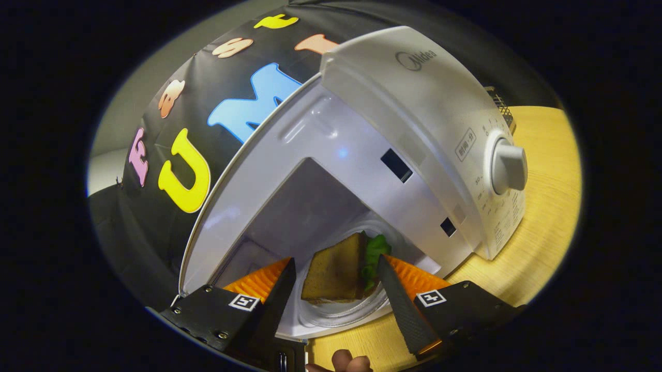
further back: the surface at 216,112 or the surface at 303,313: surface at 216,112
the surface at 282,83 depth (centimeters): 43.6
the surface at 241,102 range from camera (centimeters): 44.0
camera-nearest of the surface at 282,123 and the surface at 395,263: surface at 282,123
